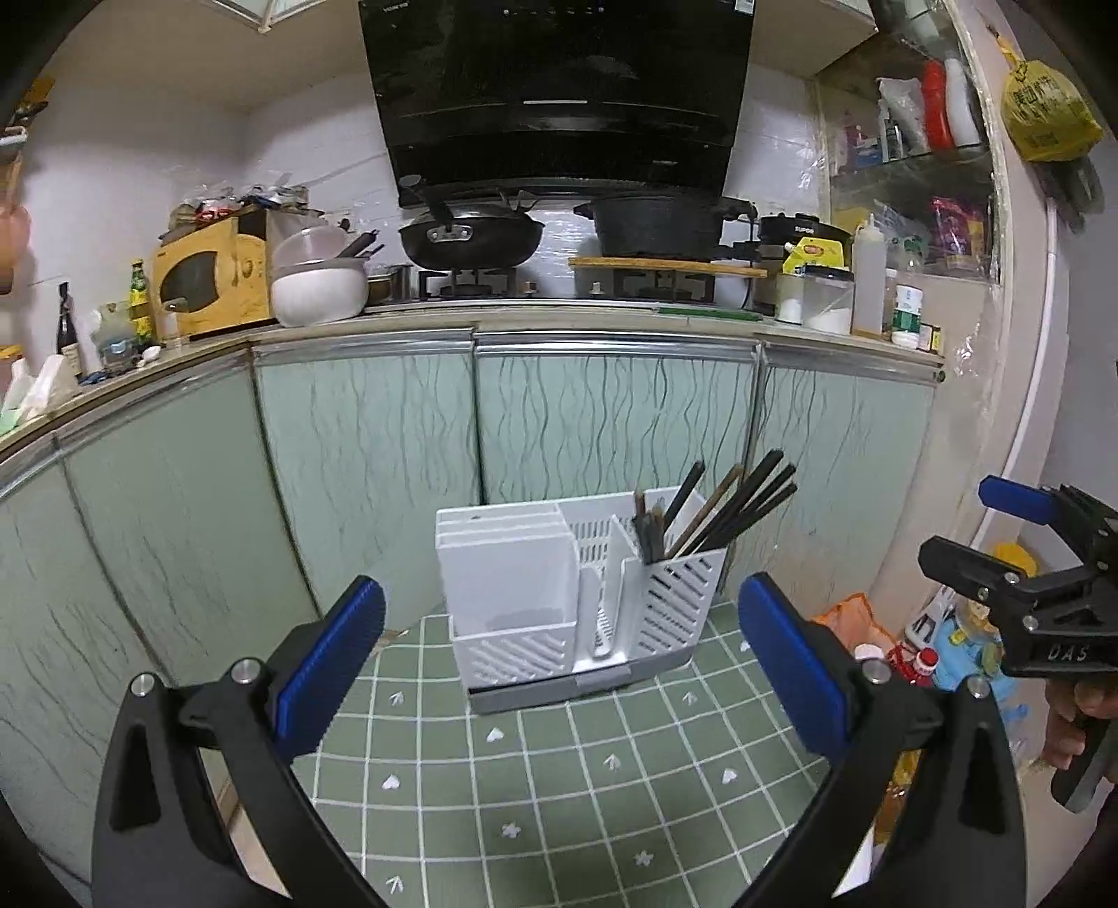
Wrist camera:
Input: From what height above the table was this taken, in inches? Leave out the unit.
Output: 14.5
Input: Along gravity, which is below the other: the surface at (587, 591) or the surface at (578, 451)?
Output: surface at (578, 451)
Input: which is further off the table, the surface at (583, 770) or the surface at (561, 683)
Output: surface at (561, 683)
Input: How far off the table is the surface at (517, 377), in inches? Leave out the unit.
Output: 8.6
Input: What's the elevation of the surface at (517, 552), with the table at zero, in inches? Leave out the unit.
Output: 6.7
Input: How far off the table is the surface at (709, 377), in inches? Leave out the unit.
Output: 9.2
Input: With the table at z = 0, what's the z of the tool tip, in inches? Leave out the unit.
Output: 11.2
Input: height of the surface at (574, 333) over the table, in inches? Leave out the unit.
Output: 11.3
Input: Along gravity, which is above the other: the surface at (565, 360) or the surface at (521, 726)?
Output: surface at (565, 360)
